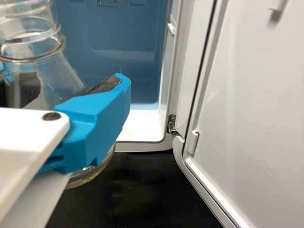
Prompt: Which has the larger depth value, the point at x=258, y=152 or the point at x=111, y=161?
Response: point at x=111, y=161

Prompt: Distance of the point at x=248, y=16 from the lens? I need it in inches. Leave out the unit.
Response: 6.3

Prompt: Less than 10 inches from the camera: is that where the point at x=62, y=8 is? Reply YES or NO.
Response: NO.

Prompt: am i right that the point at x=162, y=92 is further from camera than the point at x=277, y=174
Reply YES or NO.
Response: YES.

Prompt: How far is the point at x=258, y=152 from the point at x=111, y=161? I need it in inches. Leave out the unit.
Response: 8.2

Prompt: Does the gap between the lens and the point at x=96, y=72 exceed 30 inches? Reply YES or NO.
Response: NO.

